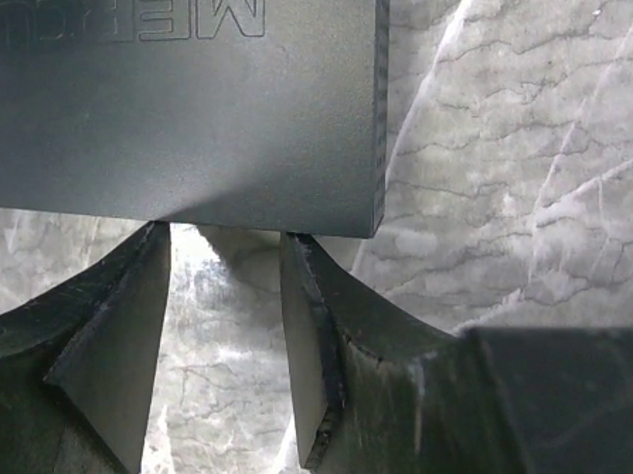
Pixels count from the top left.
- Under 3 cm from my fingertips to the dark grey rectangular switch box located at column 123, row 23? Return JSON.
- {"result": false}
